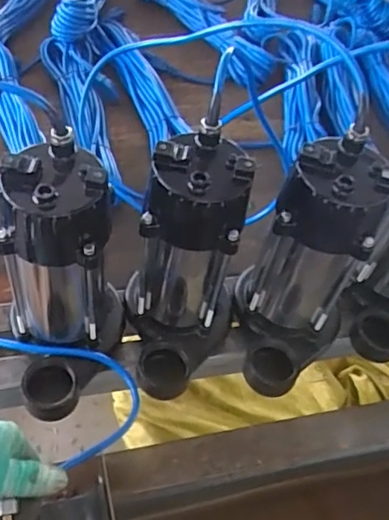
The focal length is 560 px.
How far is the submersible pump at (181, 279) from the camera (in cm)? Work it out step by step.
Edges: (207, 127), (163, 399)
Real span: about 25.6 cm
Span in the image = sqrt((207 - 163)^2 + (399 - 127)^2) = 276 px
Distance from the camera = focal length * real span / span in the image = 560 * 25.6 / 276 = 51.9 cm
